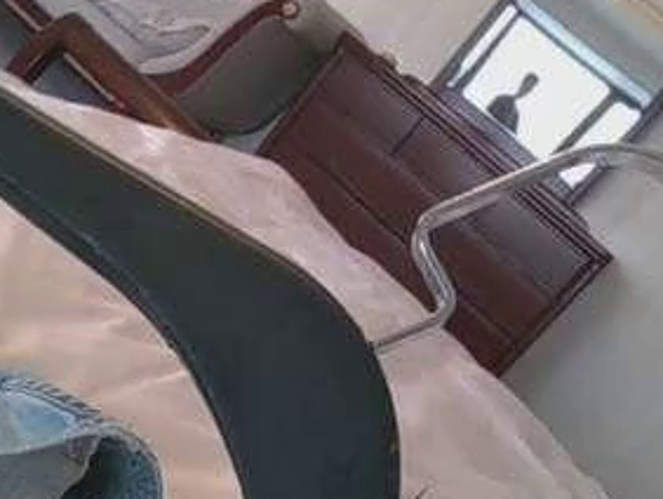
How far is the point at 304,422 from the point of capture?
0.188 metres

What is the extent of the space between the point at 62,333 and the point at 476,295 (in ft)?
8.225

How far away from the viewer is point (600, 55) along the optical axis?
3.380 metres

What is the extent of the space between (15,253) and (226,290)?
20.68 inches

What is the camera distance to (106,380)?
629mm

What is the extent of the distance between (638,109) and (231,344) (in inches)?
132.53

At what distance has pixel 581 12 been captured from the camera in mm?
3400

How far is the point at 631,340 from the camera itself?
3.355 m

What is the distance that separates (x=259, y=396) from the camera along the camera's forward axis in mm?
190

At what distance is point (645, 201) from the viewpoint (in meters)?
3.352

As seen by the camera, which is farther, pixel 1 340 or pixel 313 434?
pixel 1 340

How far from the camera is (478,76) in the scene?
3.503 m

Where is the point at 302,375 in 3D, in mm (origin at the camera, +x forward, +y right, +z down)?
(192, -6, 27)

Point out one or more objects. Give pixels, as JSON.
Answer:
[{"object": "black hanger", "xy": [151, 281]}]

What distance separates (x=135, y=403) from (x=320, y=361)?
1.517 ft

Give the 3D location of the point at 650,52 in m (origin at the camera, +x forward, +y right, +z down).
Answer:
(3.330, 1.099, -0.670)
